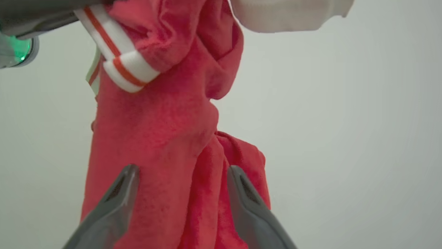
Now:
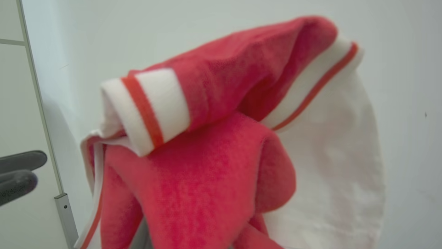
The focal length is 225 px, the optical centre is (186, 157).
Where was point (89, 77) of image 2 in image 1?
hidden
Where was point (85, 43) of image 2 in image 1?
hidden
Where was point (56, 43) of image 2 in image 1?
hidden
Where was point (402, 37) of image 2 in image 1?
out of view
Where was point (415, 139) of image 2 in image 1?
out of view
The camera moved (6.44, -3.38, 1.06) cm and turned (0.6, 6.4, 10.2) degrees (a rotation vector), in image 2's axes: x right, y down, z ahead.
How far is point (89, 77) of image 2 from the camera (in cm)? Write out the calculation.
In image 1: hidden, so can't triangulate
Depth by eye ≈ 61.2 cm
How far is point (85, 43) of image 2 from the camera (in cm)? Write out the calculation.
In image 1: hidden, so can't triangulate
Depth by eye ≈ 58.7 cm
